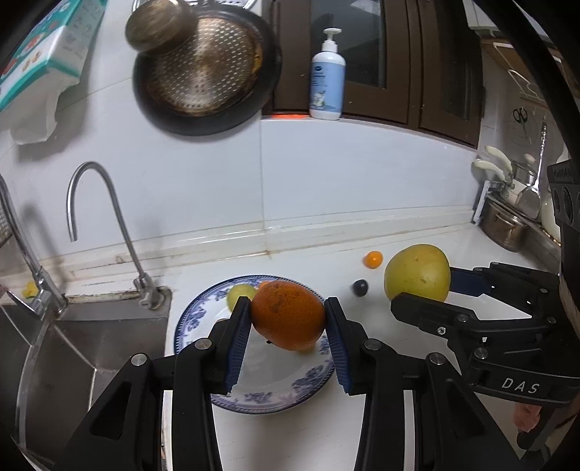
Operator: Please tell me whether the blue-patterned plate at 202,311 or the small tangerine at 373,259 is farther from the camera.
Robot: The more distant is the small tangerine.
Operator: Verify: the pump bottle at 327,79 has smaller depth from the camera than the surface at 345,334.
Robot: no
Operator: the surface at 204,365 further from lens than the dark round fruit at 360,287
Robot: no
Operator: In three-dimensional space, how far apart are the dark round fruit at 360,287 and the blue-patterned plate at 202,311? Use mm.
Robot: About 240 mm.
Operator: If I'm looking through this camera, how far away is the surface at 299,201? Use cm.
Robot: It's about 41.0 cm away.
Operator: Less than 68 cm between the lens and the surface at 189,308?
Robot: yes
